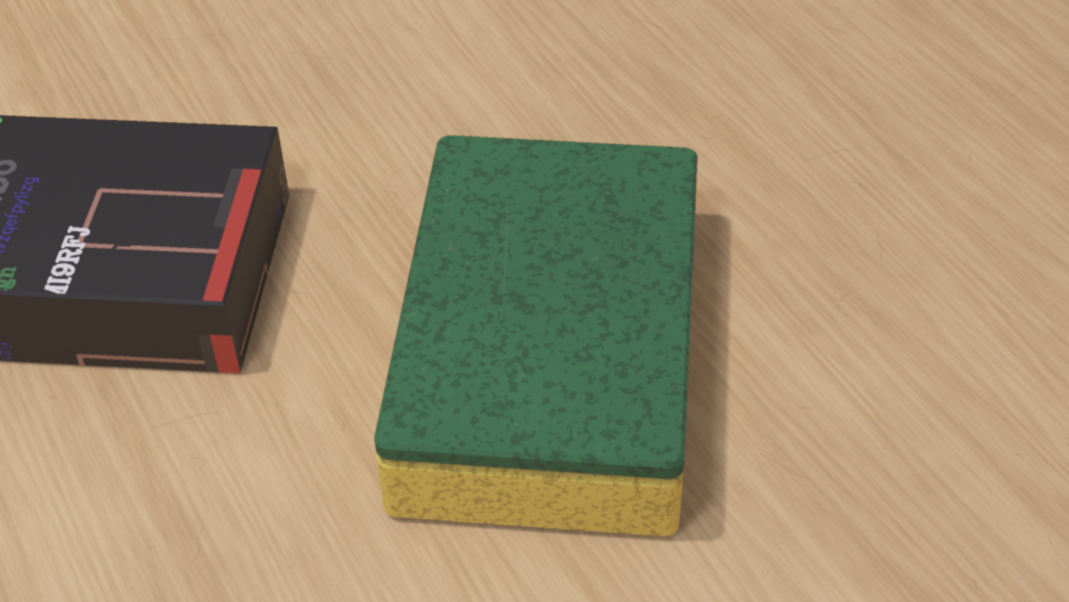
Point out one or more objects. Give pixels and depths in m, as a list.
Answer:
- sponge [544, 339]: 0.381 m

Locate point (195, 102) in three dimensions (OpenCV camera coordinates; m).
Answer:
(-0.103, -0.061, 0.489)

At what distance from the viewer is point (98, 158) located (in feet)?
1.414

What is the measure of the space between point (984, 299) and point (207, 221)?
0.206 metres

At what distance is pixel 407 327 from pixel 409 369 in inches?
0.54

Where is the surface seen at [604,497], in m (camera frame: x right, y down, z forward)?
(0.016, 0.045, 0.365)

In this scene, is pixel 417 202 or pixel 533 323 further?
pixel 417 202

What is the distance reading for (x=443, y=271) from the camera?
15.63 inches

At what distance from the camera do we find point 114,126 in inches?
17.32

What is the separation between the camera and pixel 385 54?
1.652 feet

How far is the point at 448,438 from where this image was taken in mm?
361

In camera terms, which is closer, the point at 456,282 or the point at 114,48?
the point at 456,282

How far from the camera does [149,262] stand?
1.323 ft

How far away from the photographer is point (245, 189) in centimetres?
42.2

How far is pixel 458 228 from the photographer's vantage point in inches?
16.04

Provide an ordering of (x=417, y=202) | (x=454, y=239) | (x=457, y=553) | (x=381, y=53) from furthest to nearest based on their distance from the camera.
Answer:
1. (x=381, y=53)
2. (x=417, y=202)
3. (x=454, y=239)
4. (x=457, y=553)

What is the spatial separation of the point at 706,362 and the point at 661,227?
0.037 m

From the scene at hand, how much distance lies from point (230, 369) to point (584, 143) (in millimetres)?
111
